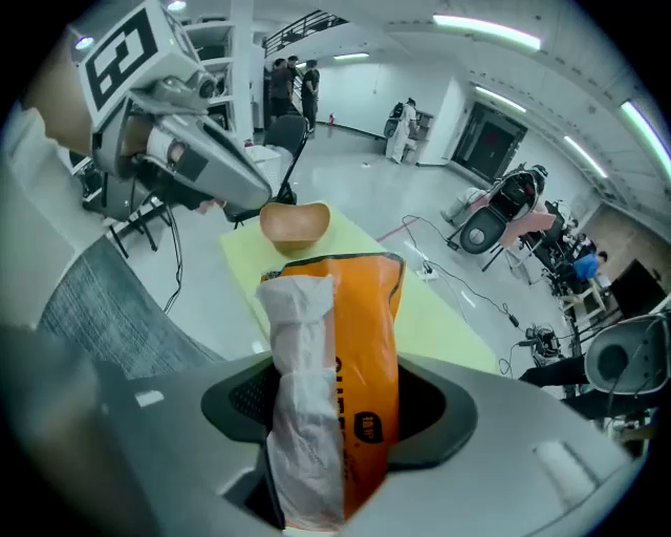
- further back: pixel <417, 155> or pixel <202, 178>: pixel <417, 155>
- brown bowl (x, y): <294, 224>
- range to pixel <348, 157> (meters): 2.7
